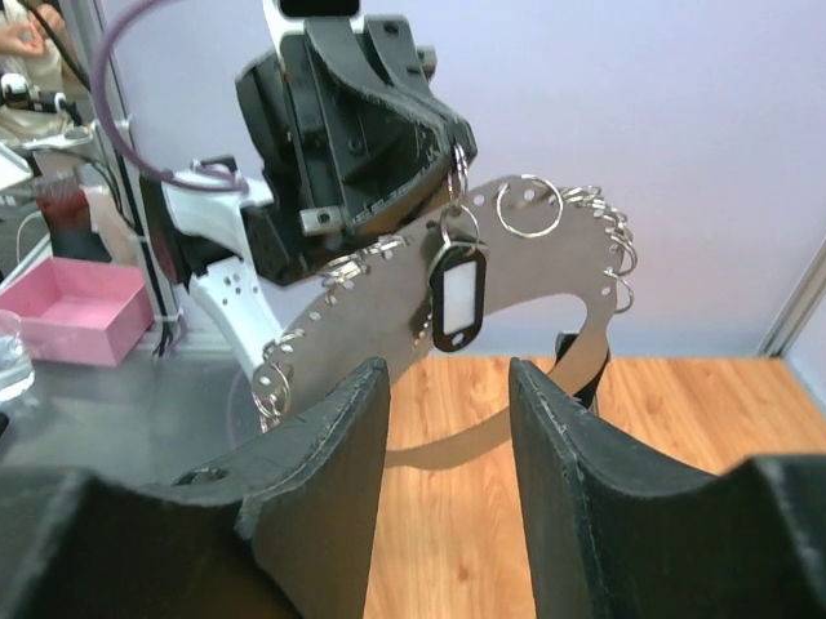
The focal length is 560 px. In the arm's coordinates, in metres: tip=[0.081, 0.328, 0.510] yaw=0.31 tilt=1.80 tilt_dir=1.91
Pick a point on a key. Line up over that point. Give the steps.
Key: at (457, 271)
Where the gripper would land: below the picture
Offset right in the picture ~ 0.007 m
Offset up in the picture ~ 0.045 m
Picture right, in the arm's axes = (cos(yaw), sin(yaw)) = (cos(0.31), sin(0.31)) = (0.952, 0.305)
Picture up, in the arm's axes = (-sin(yaw), cos(yaw)) = (-0.305, 0.952)
Move = offset right * picture right + offset up * picture up = 0.007 * (0.952, 0.305) + 0.045 * (-0.305, 0.952) = (-0.007, 0.045) m
Target = tip + move = (0.081, 0.328) + (-0.007, 0.045) = (0.074, 0.373) m
Length of the move = sqrt((-0.007)**2 + 0.045**2) = 0.046 m
Lined up to begin with (within 0.02 m)? 0.046 >= 0.02, so no
